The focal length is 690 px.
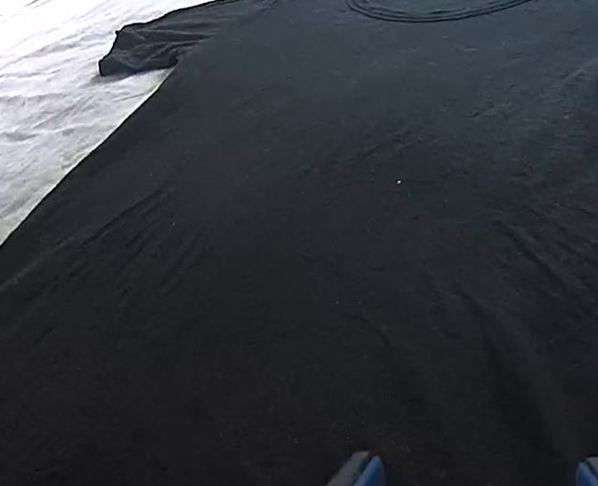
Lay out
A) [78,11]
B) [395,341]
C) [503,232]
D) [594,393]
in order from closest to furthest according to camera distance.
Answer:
[594,393]
[395,341]
[503,232]
[78,11]

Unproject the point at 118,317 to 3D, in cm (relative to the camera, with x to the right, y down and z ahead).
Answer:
(-8.0, 3.1, 29.4)

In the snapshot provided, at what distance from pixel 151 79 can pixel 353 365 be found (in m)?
0.378

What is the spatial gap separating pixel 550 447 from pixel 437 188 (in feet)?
0.476

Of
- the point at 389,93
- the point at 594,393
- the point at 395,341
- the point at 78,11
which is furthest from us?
the point at 78,11

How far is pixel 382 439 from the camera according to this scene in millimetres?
205

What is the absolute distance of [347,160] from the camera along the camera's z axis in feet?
1.113

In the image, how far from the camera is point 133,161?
41.3 centimetres

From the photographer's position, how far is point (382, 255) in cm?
27.4

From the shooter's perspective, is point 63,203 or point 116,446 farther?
point 63,203

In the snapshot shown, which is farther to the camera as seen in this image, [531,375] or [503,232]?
[503,232]

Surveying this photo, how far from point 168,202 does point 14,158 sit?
0.678 feet

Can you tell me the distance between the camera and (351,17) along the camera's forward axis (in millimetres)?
516

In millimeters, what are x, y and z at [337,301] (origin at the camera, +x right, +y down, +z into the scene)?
(14, 22, 260)

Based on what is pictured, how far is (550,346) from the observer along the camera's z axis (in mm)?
211

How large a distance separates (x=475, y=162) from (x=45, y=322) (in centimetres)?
21.4

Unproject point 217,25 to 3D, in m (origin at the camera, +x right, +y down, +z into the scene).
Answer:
(-0.078, -0.187, 0.578)

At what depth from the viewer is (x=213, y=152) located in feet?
1.278

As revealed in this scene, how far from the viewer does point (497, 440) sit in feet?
0.627

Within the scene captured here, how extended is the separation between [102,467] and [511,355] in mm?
148

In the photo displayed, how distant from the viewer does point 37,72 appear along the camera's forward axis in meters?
0.660

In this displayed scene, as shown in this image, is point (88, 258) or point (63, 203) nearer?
point (88, 258)

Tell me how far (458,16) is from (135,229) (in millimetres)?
269
